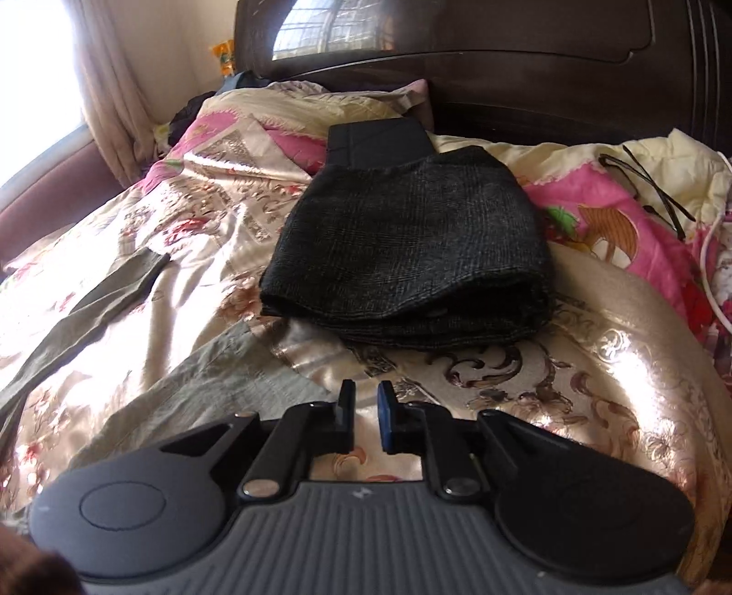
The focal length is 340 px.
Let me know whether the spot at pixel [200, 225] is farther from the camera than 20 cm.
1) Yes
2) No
1)
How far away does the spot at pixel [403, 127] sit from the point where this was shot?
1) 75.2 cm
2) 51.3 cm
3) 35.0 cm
2)
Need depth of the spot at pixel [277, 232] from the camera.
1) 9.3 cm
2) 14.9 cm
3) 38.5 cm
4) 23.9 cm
3)
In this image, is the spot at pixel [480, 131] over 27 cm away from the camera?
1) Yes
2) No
1)
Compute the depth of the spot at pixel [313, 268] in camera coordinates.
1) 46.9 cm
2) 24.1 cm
2)
